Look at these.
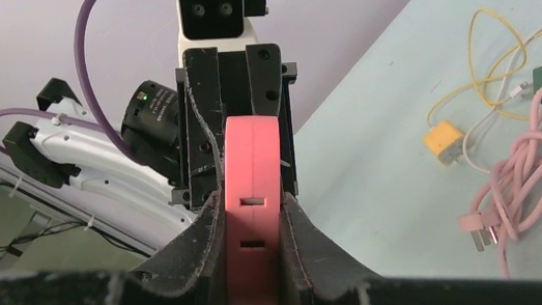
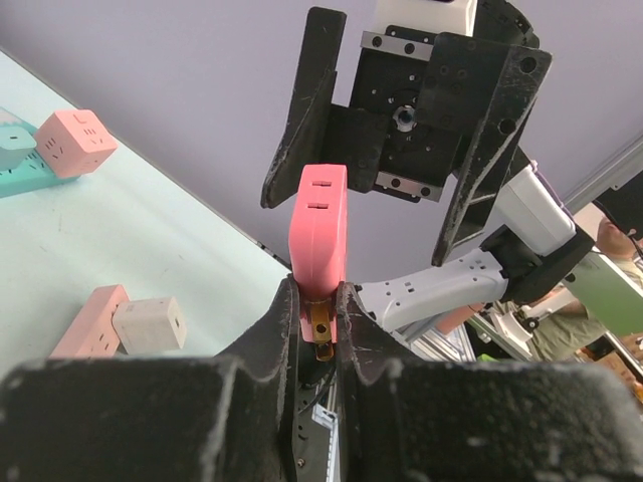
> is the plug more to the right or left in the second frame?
left
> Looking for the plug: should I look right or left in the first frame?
right
